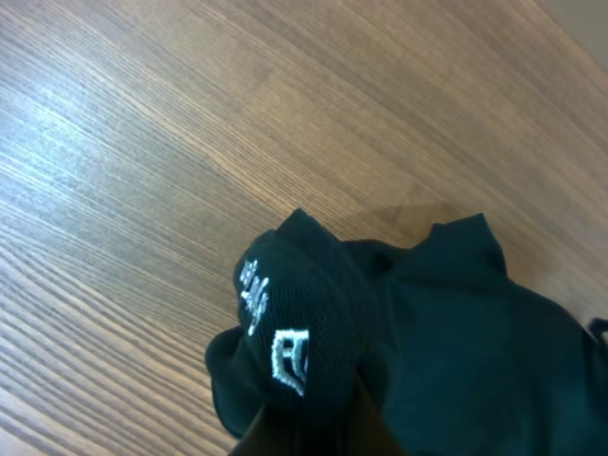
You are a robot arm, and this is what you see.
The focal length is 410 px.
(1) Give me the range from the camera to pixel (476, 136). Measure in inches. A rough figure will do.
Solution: approximately 16 inches
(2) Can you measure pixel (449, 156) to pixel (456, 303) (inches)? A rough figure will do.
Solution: approximately 6 inches
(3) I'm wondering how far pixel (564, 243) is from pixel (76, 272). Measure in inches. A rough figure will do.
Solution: approximately 18 inches
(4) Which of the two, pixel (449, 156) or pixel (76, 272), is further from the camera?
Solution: pixel (449, 156)
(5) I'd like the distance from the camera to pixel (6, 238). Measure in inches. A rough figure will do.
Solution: approximately 11 inches
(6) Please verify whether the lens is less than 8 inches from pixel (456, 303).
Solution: nope
